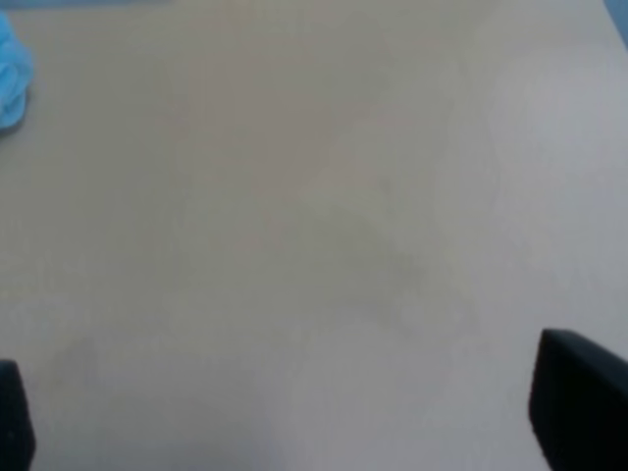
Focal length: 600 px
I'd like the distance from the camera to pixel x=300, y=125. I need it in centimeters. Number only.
50

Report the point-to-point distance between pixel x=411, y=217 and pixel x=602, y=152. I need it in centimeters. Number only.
17

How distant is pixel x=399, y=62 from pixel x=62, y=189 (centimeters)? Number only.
30

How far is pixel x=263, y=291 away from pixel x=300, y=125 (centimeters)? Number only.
16

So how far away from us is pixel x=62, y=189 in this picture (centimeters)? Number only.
47

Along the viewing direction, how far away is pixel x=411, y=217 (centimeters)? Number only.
45

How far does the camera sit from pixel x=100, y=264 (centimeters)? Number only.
43

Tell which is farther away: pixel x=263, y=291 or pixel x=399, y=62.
pixel x=399, y=62

